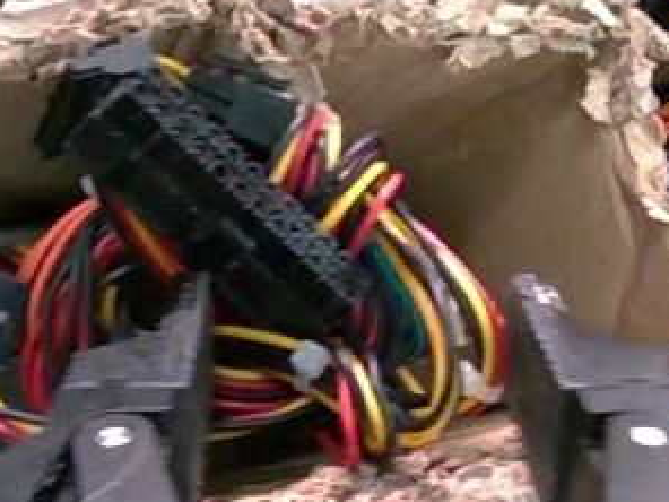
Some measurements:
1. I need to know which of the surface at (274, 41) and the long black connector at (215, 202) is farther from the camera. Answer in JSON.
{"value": "surface at (274, 41)"}
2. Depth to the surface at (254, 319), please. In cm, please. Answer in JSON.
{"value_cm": 14.5}
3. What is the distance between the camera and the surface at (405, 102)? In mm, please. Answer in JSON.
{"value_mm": 226}
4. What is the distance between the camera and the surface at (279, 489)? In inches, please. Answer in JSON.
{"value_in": 5.8}
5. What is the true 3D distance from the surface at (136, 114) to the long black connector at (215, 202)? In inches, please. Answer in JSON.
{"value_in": 0.6}
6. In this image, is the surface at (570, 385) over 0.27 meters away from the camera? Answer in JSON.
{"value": false}
